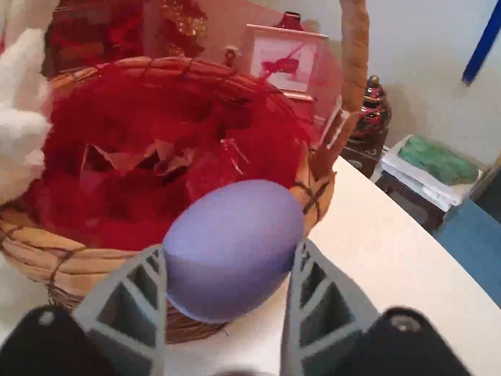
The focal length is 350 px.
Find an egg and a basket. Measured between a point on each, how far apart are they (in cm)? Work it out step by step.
Egg: at (228, 249), depth ≈ 11.0 cm
Basket: at (51, 259), depth ≈ 16.2 cm
Gap in the image plane ≈ 8.6 cm
Depth gap = 16.2 - 11.0 = 5.2 cm
Distance = √(gap in the image plane² + depth gap²) = √(8.6² + 5.2²) = 10.0 cm
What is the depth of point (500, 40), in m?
1.047
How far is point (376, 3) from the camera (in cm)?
127.9
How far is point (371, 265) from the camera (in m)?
0.318
